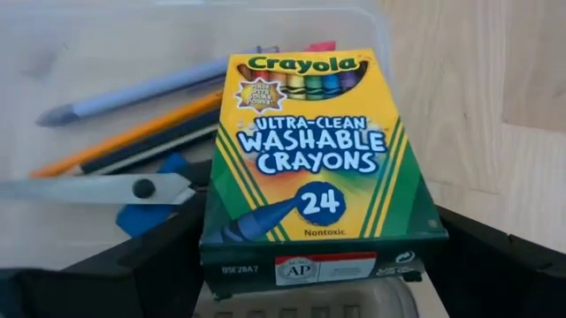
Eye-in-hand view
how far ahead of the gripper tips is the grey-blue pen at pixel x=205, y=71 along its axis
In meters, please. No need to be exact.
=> About 0.08 m
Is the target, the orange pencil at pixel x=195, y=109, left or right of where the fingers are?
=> Left
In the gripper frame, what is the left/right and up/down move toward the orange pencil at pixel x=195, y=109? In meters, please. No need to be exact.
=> Left 0.06 m, then up 0.03 m
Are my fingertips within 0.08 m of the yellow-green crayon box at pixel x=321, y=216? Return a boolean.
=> True
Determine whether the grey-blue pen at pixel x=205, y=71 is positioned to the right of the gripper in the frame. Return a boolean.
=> False
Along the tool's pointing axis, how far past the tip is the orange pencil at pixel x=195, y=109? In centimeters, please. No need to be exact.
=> About 6 cm
